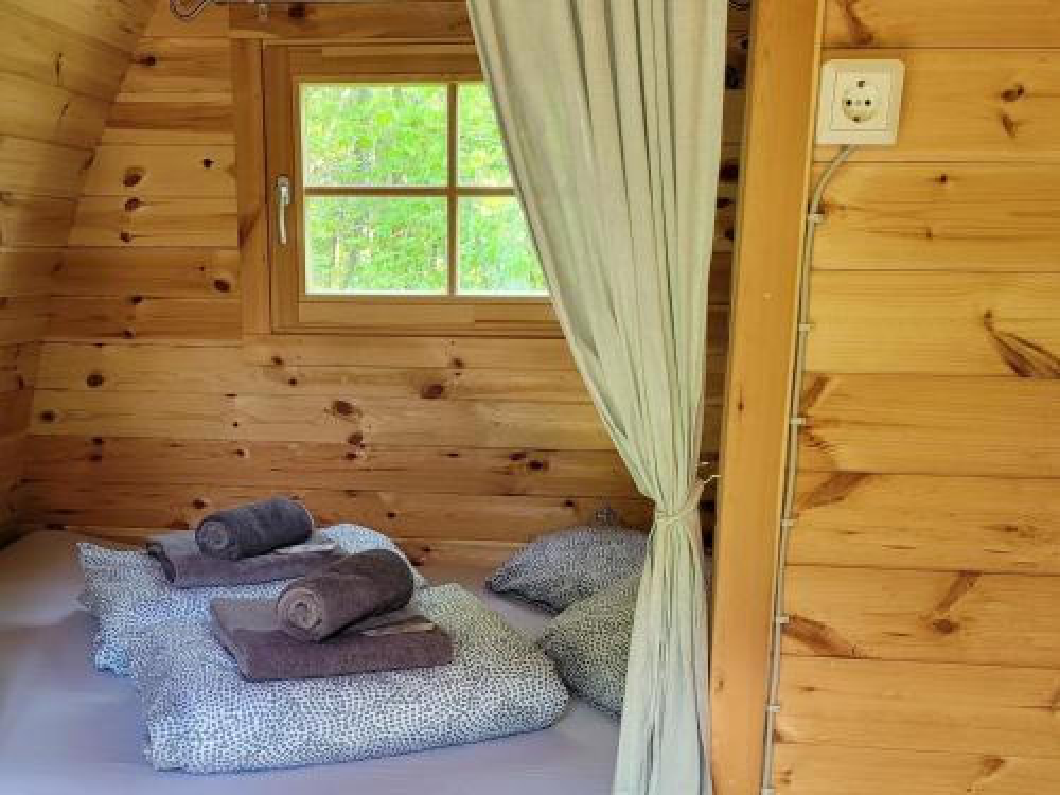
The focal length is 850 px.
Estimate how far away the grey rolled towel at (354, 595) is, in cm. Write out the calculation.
Edge pixels: (278, 620), (411, 567)
Real size ~ 26.2 cm
Size in pixels = sqrt((411 - 278)**2 + (620 - 567)**2) = 143 px
Depth = focal length * real size / size in pixels = 850 * 26.2 / 143 = 155.7 cm
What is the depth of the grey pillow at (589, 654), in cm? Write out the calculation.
Edge pixels: (632, 574), (613, 716)
Real size ~ 28.5 cm
Size in pixels = sqrt((632 - 613)**2 + (716 - 574)**2) = 143 px
Depth = focal length * real size / size in pixels = 850 * 28.5 / 143 = 169.4 cm
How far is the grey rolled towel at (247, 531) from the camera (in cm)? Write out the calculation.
Edge pixels: (196, 544), (311, 515)
Real size ~ 28.3 cm
Size in pixels = sqrt((311 - 196)**2 + (544 - 515)**2) = 119 px
Depth = focal length * real size / size in pixels = 850 * 28.3 / 119 = 202.1 cm
